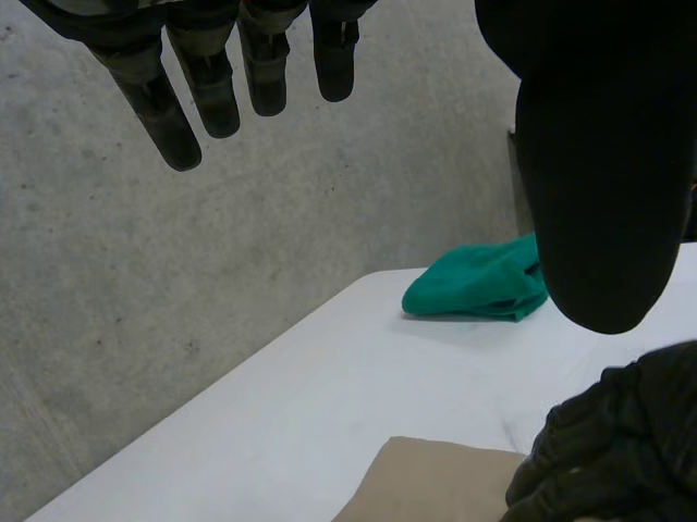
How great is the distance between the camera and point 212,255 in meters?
0.733

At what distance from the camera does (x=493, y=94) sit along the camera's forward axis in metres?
1.560

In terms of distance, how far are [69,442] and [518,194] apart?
1594mm

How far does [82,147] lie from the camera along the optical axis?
601 millimetres

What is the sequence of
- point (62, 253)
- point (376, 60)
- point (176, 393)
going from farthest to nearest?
point (376, 60), point (176, 393), point (62, 253)

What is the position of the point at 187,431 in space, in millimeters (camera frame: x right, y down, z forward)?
(-223, 231, 587)

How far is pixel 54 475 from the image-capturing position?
21.77 inches

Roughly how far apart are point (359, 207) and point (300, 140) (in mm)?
213

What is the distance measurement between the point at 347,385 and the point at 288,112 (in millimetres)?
582

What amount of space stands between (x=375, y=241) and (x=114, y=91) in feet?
2.008

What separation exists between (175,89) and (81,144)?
18.2 centimetres

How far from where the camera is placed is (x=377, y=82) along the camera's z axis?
108.5 cm

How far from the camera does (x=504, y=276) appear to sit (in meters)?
0.555

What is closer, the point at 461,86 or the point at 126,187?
the point at 126,187

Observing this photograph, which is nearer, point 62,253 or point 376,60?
point 62,253

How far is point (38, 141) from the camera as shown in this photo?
0.565m

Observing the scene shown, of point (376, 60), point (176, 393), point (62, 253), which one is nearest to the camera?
point (62, 253)

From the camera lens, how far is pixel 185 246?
70.0 cm

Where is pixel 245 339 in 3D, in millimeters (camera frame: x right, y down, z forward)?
(-187, 135, 767)

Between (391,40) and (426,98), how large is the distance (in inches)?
7.50

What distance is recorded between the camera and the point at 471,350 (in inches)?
20.53

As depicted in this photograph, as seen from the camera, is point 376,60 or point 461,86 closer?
point 376,60

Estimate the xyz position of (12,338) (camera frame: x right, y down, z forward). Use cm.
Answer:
(-42.3, 9.3, 53.2)
